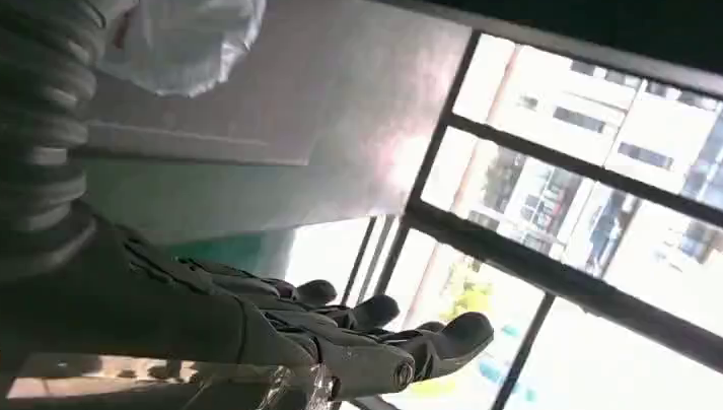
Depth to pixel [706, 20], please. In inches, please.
8.9 in
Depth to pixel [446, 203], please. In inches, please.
100.2 in
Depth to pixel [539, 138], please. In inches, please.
90.5 in
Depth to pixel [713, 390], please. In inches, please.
77.3 in
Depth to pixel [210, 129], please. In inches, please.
11.4 in
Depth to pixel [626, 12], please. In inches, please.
9.7 in
